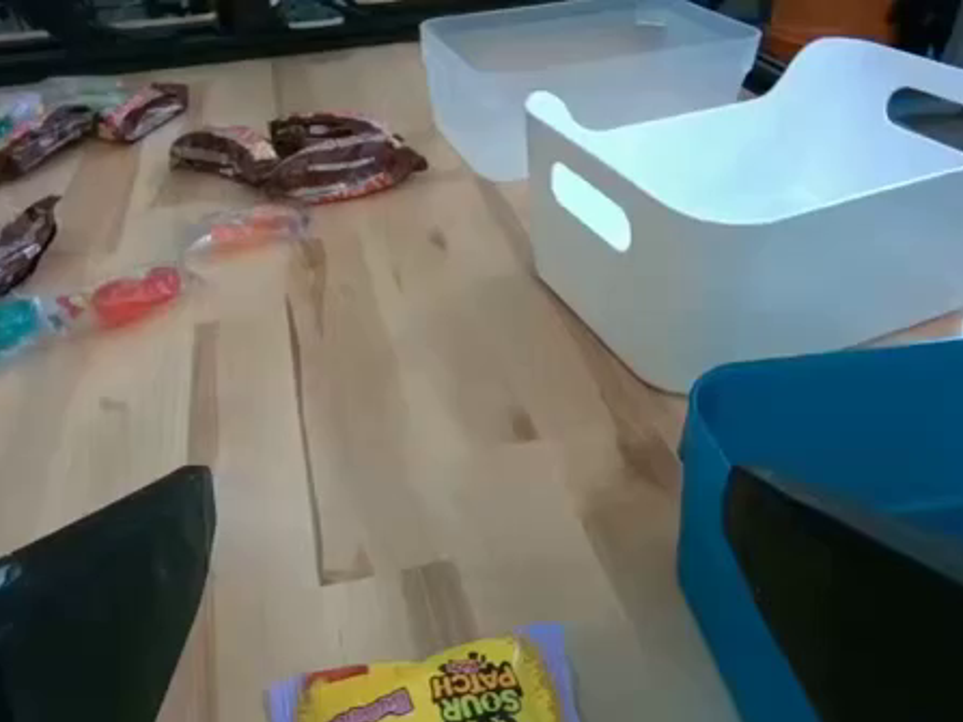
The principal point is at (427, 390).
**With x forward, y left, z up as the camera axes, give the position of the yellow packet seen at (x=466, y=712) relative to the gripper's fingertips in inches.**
2.6, 0.0, -2.5

